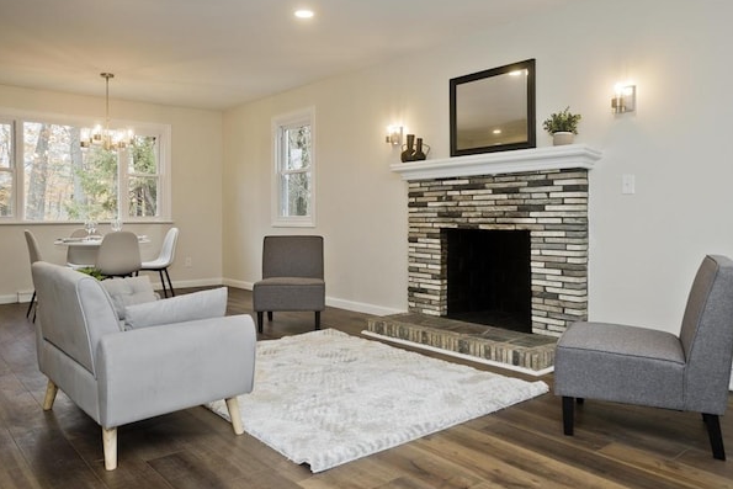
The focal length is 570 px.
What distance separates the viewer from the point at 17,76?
622 centimetres

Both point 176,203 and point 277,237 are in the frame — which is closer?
point 277,237

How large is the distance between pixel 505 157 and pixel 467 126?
0.70 meters

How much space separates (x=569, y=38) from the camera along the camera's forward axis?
13.8 ft

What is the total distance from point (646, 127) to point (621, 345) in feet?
6.12

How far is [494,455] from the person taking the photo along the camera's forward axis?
7.92 feet

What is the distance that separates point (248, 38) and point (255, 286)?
2.16m

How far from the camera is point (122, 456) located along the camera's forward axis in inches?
94.4

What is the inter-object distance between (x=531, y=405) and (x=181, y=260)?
244 inches

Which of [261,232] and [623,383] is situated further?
[261,232]

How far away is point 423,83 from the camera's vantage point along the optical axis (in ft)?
17.5

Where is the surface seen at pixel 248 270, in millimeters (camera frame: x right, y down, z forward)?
(-1643, 358, 7911)

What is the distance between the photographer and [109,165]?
7.46 m

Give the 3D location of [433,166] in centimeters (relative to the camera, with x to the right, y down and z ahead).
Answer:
(57, -67, 489)

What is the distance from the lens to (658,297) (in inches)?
148

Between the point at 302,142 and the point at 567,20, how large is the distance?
3.67m

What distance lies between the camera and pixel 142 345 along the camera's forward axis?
2.28 meters

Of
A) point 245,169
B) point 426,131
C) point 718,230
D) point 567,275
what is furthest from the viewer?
point 245,169

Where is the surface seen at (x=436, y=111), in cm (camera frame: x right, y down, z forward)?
(65, -123, 522)

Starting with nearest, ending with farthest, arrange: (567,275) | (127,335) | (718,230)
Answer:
(127,335), (718,230), (567,275)

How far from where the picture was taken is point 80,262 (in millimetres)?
6113

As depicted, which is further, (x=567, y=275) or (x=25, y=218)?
(x=25, y=218)

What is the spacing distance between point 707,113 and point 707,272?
143cm
